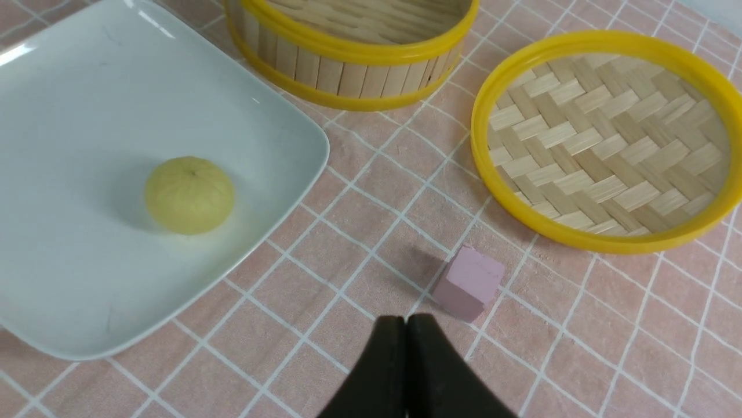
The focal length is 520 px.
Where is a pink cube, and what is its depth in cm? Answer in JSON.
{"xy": [470, 280], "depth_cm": 35.8}
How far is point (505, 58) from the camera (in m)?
0.499
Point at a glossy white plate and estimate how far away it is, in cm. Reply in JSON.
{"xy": [127, 96], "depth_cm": 41.4}
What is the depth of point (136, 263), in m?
0.349
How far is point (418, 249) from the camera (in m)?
0.402
